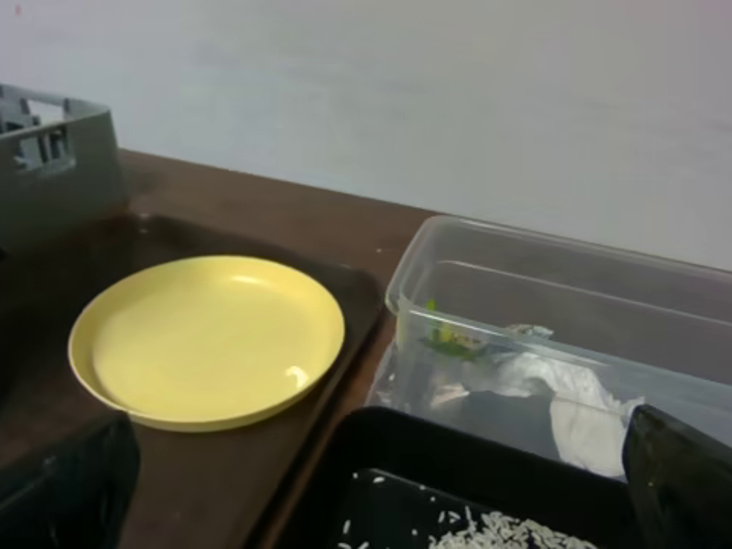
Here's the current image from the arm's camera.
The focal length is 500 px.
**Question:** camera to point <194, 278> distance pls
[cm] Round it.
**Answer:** About 41 centimetres

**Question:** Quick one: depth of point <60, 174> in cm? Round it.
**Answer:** About 48 centimetres

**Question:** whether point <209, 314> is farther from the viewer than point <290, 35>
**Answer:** No

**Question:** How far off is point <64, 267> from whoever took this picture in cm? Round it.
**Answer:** About 43 centimetres

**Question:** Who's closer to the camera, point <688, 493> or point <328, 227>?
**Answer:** Point <688, 493>

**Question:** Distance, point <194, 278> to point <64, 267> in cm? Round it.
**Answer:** About 12 centimetres

